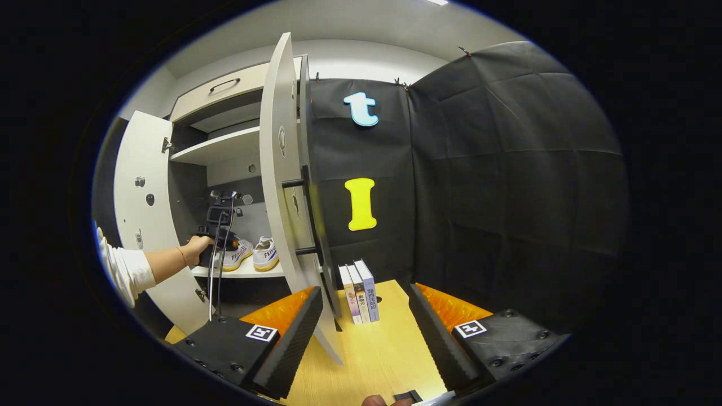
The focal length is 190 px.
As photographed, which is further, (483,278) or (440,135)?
(440,135)

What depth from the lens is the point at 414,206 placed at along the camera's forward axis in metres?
1.062

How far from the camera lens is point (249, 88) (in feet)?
1.102

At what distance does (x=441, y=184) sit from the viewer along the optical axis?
864 mm

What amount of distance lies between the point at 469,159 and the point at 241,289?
3.991 feet

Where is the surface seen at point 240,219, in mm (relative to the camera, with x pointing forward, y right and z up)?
(663, -531, -58)

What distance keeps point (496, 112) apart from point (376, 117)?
68.1 cm

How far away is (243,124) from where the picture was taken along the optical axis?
582mm

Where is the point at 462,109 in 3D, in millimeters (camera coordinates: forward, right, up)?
(633, 475, 522)

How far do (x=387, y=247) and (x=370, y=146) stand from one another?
0.680 m

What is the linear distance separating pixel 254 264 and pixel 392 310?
58.0cm

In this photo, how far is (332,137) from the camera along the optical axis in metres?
0.905

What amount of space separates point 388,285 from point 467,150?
0.833m

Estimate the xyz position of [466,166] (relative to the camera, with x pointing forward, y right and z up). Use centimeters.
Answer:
(70.5, 47.9, 21.1)

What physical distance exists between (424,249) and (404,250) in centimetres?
12.6

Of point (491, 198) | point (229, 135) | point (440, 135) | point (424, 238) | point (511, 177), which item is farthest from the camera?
point (424, 238)

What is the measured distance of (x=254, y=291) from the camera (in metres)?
0.589

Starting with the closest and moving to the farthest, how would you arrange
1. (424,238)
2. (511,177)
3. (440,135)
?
(511,177)
(440,135)
(424,238)

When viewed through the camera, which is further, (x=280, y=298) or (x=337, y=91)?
(x=337, y=91)

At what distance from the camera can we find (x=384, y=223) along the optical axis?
1.035 m

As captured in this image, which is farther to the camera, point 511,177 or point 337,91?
point 337,91

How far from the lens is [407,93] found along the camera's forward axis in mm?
973

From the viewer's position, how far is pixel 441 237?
909 mm
